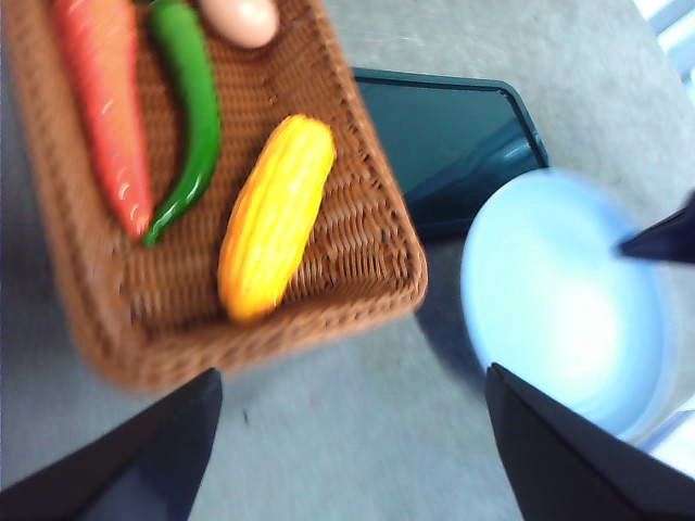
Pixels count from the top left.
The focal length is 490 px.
To face the red pepper at (98,29) head-on, the hand should translate fourteen centimetres left and nine centimetres up.
Measured along the approach axis, the fingertips are short of the red pepper at (98,29) by nineteen centimetres.
The three-part move needed to put the fingertips on the long green vegetable at (177,33) is eleven centimetres left, ten centimetres up and twenty-three centimetres forward.
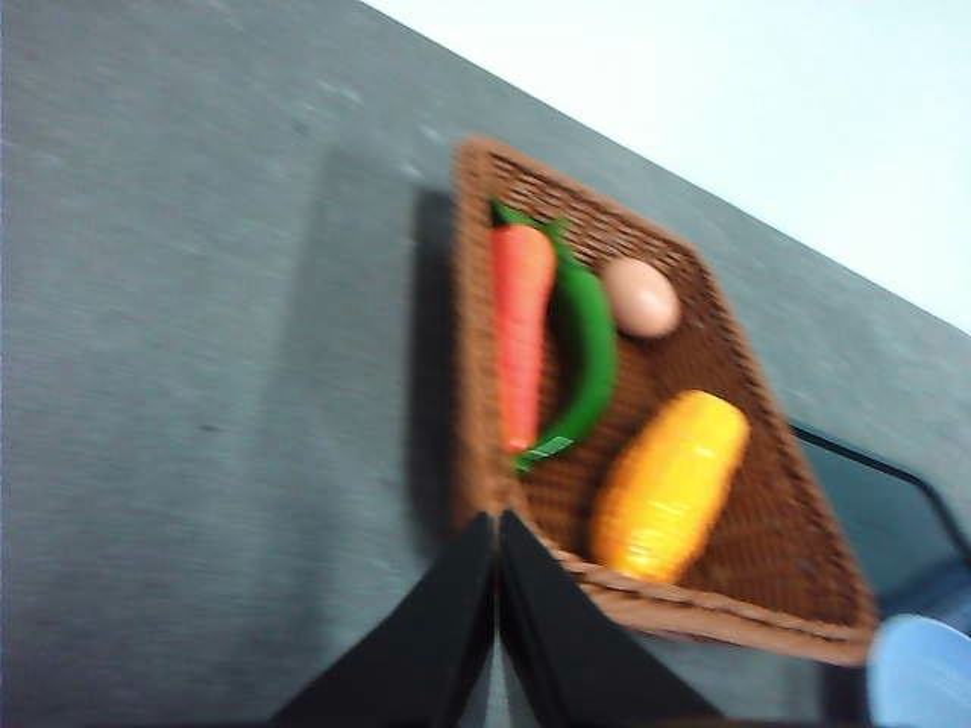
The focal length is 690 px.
To face the brown wicker basket at (777,584) head-on, the hand should translate thirteen centimetres right and thirteen centimetres down.
Measured along the approach axis, the fingertips are short of the orange-yellow corn at (662,499) by fifteen centimetres.
